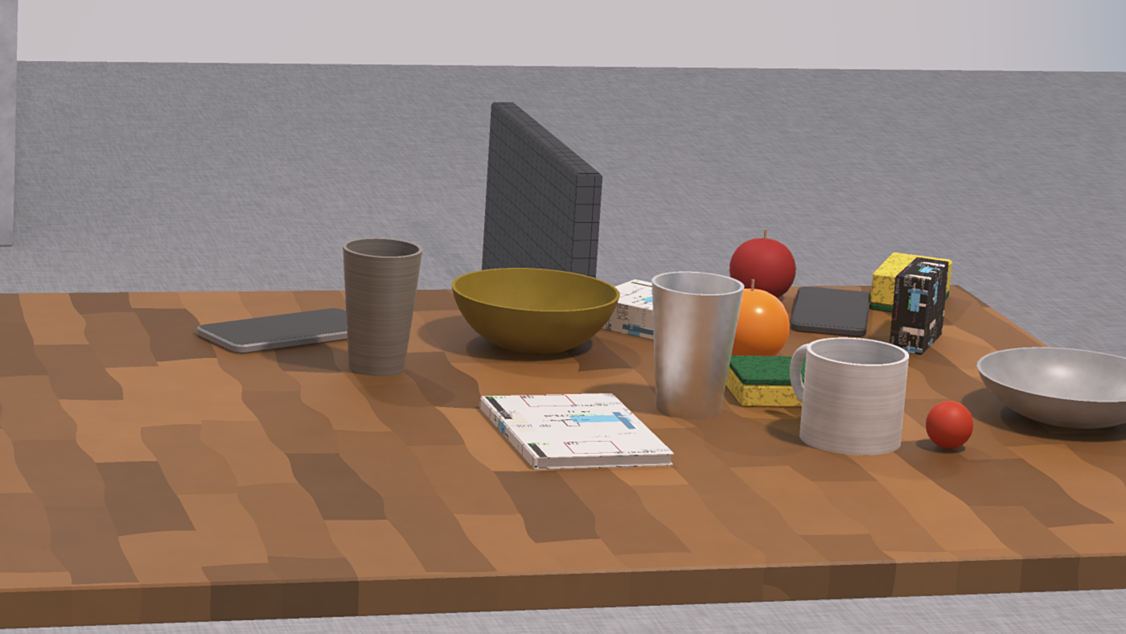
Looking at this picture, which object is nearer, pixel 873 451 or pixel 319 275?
pixel 873 451

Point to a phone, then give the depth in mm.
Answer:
[831,311], 3213 mm

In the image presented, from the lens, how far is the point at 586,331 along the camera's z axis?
3015 millimetres

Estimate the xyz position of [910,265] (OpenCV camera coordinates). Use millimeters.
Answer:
(324, -48, 3146)

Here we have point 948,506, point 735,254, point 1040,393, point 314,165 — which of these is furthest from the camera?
point 314,165

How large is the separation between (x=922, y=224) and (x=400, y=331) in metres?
3.63

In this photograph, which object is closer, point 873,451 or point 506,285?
point 873,451

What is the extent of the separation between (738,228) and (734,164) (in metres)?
0.57

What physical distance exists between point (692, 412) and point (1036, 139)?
4565mm

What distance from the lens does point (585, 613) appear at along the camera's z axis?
424.9 centimetres

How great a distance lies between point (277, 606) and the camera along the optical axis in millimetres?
2418

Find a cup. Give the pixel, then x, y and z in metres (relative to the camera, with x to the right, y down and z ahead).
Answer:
[693, 340], at (0.110, 0.020, 2.842)

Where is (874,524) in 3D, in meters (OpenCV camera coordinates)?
(0.242, 0.161, 2.621)

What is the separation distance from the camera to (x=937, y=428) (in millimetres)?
2813

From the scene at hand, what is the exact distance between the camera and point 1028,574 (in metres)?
2.58

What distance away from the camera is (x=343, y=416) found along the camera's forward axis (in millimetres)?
2812

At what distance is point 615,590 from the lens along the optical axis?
2.49 m

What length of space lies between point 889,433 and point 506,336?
387 mm

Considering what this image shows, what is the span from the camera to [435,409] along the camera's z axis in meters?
2.85
